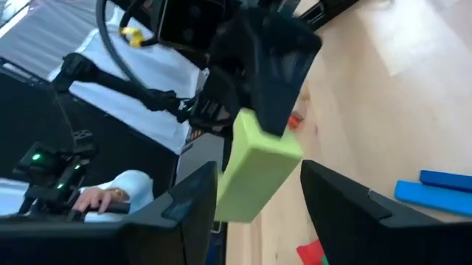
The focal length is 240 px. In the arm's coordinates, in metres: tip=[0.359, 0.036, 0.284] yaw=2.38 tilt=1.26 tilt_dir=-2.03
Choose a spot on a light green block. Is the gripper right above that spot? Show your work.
Light green block: at (266, 157)
Spot straight below the gripper: (257, 171)
Offset right in the picture ≈ 0.006 m
Offset up in the picture ≈ 0.005 m
Picture right, in the arm's axes = (cos(yaw), sin(yaw)) = (cos(2.38), sin(2.38)) = (-0.724, 0.690)
Picture up, in the arm's axes = (-sin(yaw), cos(yaw)) = (-0.690, -0.724)
Move = offset right × picture right + offset up × picture up = 0.006 × (-0.724, 0.690) + 0.005 × (-0.690, -0.724) = (-0.008, 0.001) m
Target = tip + move = (0.359, 0.036) + (-0.008, 0.001) = (0.351, 0.037) m
Length of the move = √((-0.008)² + 0.001²) = 0.008 m
Lined up (within 0.02 m)? 0.008 < 0.02, so yes
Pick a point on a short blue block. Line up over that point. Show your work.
Short blue block: at (441, 199)
Spot straight below the gripper: (257, 171)
Offset right in the picture ≈ 0.055 m
Offset up in the picture ≈ 0.069 m, ignoring height (the point only appears below the landing spot because of the viewpoint)
Picture right, in the arm's axes = (cos(yaw), sin(yaw)) = (cos(2.38), sin(2.38)) = (-0.724, 0.690)
Picture up, in the arm's axes = (-sin(yaw), cos(yaw)) = (-0.690, -0.724)
Move = offset right × picture right + offset up × picture up = 0.055 × (-0.724, 0.690) + 0.069 × (-0.690, -0.724) = (-0.087, -0.012) m
Target = tip + move = (0.359, 0.036) + (-0.087, -0.012) = (0.272, 0.024) m
Length of the move = √((-0.087)² + (-0.012)²) = 0.088 m
Already lined up (within 0.02 m)? 0.088 ≥ 0.02, so no
